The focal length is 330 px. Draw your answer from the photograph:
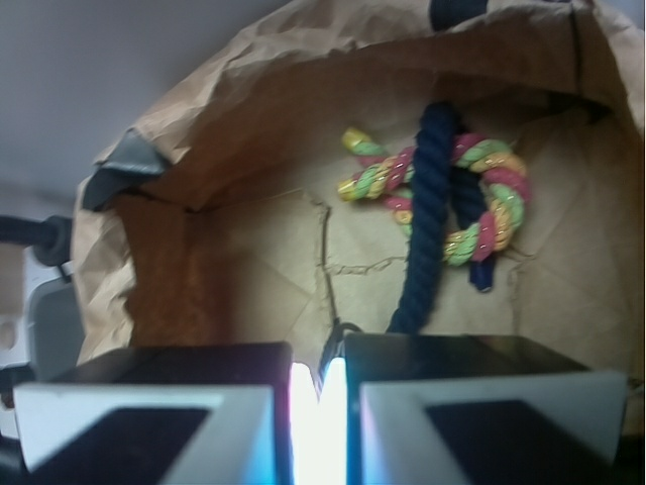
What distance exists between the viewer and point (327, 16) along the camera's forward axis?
13.4cm

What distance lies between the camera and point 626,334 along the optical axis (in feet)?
0.500

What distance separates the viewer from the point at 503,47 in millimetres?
124

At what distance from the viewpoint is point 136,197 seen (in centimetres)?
17.5

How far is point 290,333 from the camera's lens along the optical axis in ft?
0.695

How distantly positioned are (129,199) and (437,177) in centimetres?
15.3

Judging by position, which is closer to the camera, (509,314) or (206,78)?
(206,78)

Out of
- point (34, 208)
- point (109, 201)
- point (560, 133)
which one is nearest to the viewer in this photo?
point (109, 201)

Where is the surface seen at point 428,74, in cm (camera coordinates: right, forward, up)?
(6.0, 16.1, 8.6)

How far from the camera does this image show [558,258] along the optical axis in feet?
0.557

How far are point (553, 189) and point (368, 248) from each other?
4.15 inches

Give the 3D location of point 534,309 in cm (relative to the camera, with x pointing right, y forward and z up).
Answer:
(12.2, 17.2, -3.3)

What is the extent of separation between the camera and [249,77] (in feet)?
0.446

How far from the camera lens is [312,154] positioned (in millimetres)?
216

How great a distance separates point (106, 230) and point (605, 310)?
0.238m

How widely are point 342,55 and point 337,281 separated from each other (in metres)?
0.124
